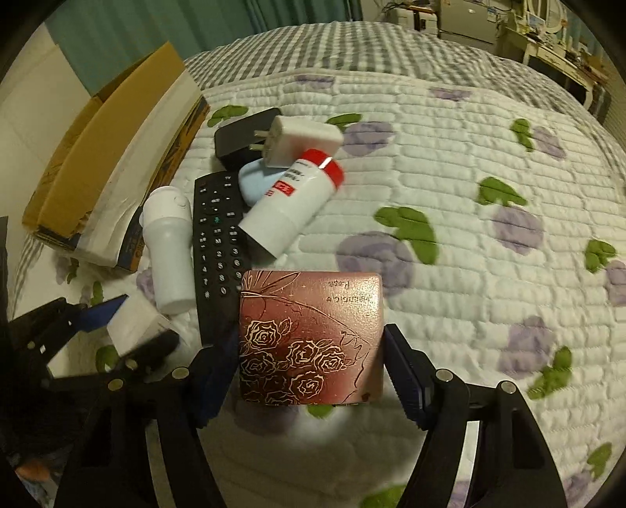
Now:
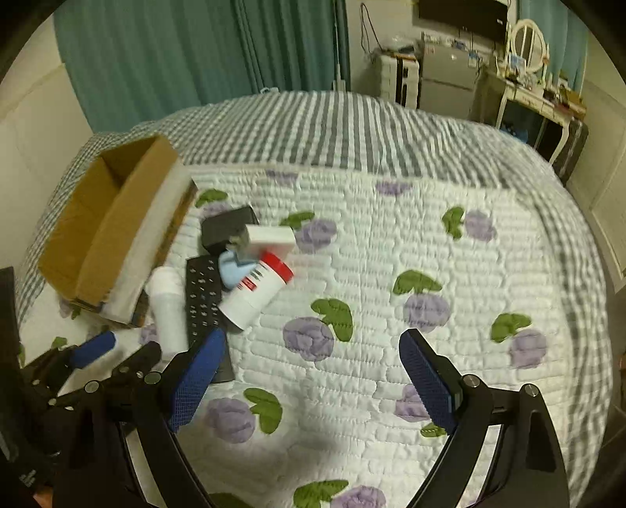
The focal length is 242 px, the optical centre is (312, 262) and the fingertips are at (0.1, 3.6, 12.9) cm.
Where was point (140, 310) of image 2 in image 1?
[132, 247]
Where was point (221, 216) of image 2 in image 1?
[240, 122]
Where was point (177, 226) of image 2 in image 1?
[184, 149]
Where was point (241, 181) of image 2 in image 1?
[264, 93]
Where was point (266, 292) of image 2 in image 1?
[309, 199]
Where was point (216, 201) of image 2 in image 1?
[234, 116]
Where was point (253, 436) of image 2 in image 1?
[297, 424]
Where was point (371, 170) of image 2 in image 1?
[420, 77]
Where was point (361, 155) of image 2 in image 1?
[405, 65]
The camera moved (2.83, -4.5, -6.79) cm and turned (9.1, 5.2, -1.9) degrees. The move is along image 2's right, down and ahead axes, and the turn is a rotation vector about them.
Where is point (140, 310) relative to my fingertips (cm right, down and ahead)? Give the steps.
In image 1: (132, 247)
Lens distortion: too large to triangulate
Depth by eye ≈ 23.0 cm
Right of the camera ≈ -20.3 cm
Down from the camera ≈ 5.7 cm
Offset = (right, down, depth) − fingertips = (-20.3, 5.7, 23.0) − (0.1, 3.6, 12.9) = (-20.4, 2.1, 10.1) cm
Would closing now pinch that exact spot? no
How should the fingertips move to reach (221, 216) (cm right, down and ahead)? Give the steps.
In image 1: (240, 122)
Lens distortion: too large to triangulate
Depth by eye ≈ 26.7 cm
Right of the camera ≈ -10.7 cm
Down from the camera ≈ -5.4 cm
Offset = (right, down, depth) − fingertips = (-10.7, -5.4, 26.7) − (0.1, 3.6, 12.9) = (-10.8, -9.0, 13.8) cm
Would closing now pinch that exact spot? no
